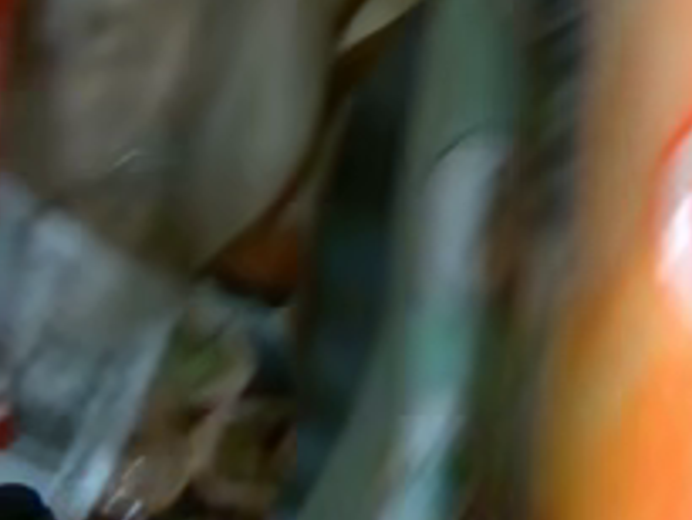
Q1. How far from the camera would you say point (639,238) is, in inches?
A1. About 2.4 in from the camera.

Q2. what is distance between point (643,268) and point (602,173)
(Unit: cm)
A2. Close to 0.6 cm.

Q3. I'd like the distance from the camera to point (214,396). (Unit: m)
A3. The depth is 0.173 m.

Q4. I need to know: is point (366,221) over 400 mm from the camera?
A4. Nope

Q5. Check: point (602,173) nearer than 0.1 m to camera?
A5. Yep

